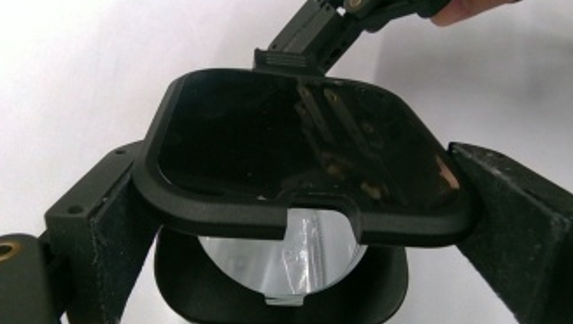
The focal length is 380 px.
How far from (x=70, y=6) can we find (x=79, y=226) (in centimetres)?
23.7

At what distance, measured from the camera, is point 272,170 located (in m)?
0.081

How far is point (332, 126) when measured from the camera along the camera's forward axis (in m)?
0.095

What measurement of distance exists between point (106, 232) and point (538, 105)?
11.07 inches

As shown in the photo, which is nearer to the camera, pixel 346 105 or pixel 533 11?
pixel 346 105

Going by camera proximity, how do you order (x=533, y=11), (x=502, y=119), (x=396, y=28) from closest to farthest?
(x=502, y=119)
(x=396, y=28)
(x=533, y=11)

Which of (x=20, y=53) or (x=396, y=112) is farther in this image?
(x=20, y=53)

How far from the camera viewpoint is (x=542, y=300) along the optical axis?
73mm

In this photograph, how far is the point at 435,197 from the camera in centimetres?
8.2

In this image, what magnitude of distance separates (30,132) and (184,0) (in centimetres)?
13.2

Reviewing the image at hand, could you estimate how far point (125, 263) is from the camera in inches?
3.08

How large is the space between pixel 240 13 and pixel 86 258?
22.8 cm

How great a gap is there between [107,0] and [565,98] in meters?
0.316

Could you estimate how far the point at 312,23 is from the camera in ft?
0.528

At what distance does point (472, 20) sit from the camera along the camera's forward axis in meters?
0.287

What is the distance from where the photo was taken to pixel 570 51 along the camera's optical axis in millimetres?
287

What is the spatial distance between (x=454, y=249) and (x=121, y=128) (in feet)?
0.634

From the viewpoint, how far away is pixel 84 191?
7.2cm

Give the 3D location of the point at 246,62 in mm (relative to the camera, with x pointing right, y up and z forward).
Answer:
(-26, 64, 241)

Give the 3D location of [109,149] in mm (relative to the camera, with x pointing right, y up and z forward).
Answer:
(-97, 7, 202)

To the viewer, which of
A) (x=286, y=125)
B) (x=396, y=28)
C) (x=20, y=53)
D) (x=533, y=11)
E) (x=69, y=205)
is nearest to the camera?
(x=69, y=205)

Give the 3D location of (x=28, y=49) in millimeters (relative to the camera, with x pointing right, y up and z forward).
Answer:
(-159, 69, 222)
